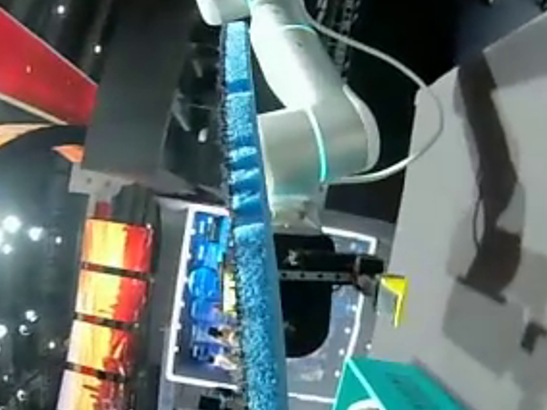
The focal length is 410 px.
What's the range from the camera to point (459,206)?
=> 0.670 m
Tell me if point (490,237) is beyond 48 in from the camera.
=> no
